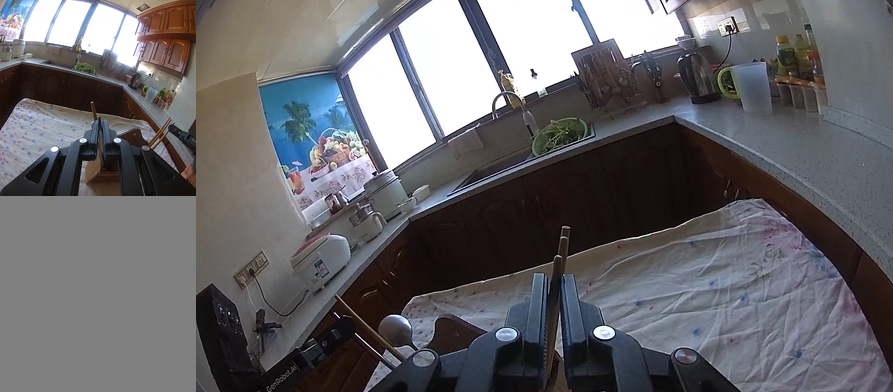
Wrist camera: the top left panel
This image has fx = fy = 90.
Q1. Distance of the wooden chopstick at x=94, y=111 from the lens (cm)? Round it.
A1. It's about 14cm away.

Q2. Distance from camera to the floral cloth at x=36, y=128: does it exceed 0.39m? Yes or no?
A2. no

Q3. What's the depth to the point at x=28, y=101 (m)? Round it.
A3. Around 0.37m.

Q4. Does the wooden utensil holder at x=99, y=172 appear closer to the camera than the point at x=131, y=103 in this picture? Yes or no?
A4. yes

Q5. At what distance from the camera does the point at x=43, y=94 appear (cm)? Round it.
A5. I'd estimate 109cm.

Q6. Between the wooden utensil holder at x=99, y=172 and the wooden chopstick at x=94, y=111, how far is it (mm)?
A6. Just about 112mm.

